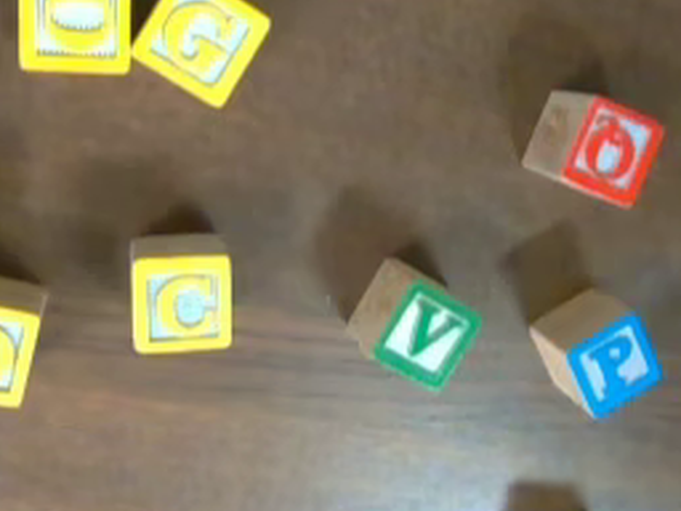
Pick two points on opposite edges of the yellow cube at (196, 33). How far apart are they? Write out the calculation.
Real size: about 3.0 cm
Edge pixels: (157, 9), (248, 65)
Size in pixels = sqrt((248 - 157)^2 + (65 - 9)^2) = 107 px
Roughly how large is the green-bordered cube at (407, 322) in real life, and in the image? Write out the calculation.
Real size: about 3.9 cm
Edge pixels: (366, 295), (461, 358)
Size in pixels = sqrt((461 - 366)^2 + (358 - 295)^2) = 114 px
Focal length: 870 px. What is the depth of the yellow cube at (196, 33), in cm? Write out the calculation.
Depth = focal length * real size / size in pixels = 870 * 3.0 / 107 = 24.4 cm
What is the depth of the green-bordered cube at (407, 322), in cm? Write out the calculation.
Depth = focal length * real size / size in pixels = 870 * 3.9 / 114 = 29.8 cm
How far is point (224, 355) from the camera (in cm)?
30.6
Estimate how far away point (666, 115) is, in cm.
32.8
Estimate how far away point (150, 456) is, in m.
0.307
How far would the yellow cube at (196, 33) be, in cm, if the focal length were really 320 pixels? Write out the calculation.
Depth = focal length * real size / size in pixels = 320 * 3.0 / 107 = 9.0 cm
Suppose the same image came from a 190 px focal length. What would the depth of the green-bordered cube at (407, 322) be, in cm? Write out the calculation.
Depth = focal length * real size / size in pixels = 190 * 3.9 / 114 = 6.5 cm
